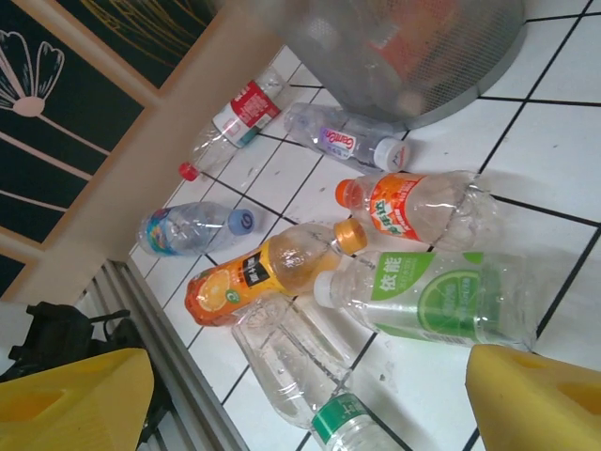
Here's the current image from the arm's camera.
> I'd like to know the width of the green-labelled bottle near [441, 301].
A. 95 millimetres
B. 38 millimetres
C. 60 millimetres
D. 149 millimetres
C.
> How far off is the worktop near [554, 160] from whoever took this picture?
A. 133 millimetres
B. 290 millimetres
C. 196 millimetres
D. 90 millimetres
B.
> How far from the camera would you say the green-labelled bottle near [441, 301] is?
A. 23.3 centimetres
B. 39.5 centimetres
A.
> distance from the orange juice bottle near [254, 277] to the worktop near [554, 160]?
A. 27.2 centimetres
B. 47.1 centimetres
A.
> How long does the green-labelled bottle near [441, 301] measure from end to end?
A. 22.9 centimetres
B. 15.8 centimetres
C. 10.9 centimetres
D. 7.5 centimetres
B.
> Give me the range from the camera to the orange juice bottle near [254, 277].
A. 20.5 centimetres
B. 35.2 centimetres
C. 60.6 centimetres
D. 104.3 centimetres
B.
